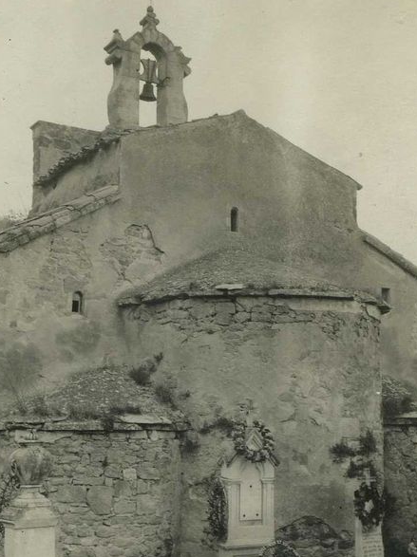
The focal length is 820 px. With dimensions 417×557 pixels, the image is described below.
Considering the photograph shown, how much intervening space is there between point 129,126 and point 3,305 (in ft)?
15.8

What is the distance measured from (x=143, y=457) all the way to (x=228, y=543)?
190cm

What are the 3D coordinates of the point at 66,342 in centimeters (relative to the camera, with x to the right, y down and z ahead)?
(-224, 100, 1292)

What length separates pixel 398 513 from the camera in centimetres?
1384

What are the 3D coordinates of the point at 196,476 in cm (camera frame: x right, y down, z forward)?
(-18, 291, 1207)

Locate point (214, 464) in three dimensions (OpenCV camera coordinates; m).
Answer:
(0.08, 2.71, 11.98)

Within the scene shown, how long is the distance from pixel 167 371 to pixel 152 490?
6.05ft

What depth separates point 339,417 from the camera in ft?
40.2

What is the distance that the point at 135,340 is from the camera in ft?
43.6

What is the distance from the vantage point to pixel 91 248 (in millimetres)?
13286

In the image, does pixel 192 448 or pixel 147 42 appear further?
pixel 147 42

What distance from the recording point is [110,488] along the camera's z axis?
37.4 ft

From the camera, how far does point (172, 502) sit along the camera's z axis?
12.0 metres

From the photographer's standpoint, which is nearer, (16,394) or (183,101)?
(16,394)

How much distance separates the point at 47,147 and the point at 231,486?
10493mm

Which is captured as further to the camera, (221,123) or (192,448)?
(221,123)

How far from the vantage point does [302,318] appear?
12377mm

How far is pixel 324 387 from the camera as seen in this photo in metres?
12.3

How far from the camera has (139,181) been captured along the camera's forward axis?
45.6ft

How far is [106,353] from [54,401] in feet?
5.19

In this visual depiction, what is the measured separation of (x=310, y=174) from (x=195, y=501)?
22.6 ft
